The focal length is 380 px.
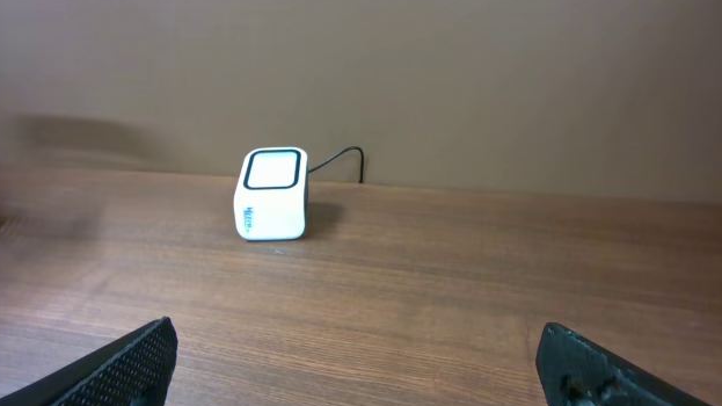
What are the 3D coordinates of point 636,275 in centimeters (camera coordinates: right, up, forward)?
(29.7, -7.8, 40.5)

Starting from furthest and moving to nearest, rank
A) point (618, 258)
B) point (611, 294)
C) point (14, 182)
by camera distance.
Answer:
point (14, 182) > point (618, 258) > point (611, 294)

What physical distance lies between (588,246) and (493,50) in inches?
11.17

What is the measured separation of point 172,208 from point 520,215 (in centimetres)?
52.0

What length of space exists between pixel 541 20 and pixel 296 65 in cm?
34.7

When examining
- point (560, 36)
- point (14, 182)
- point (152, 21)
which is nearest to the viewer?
point (560, 36)

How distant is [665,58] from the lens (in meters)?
0.48

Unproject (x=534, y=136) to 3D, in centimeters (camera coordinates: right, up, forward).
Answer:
(25.7, 9.9, 55.7)

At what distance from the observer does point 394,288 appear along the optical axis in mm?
394

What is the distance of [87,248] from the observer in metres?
0.48

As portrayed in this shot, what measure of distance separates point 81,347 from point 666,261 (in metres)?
0.61

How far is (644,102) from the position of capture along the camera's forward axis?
0.51 m

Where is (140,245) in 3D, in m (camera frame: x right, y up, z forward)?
(-0.286, -0.055, 0.483)

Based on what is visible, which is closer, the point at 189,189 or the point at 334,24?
the point at 334,24

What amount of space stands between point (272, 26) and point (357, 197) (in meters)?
0.29

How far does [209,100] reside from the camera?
0.63 meters

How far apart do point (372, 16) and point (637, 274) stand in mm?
455

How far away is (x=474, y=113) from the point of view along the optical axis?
55.7 cm

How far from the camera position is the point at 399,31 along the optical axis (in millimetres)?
524

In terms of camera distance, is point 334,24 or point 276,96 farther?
point 276,96

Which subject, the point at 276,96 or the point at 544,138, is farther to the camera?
the point at 276,96

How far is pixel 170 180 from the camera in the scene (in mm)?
676

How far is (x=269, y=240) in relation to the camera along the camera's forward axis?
0.48m
